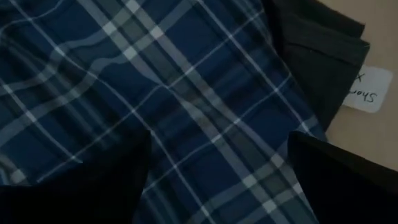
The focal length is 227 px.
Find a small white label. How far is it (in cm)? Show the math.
Pixel: (368, 89)
Opposite edges: (359, 109), (380, 68)
Size in pixels = sqrt((380 - 359)^2 + (109 - 68)^2) = 46 px
Real size ≈ 3.8 cm
Depth = focal length * real size / size in pixels = 227 * 3.8 / 46 = 18.8 cm
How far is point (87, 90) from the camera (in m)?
0.184
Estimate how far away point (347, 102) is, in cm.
19.3
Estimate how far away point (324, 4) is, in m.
0.202
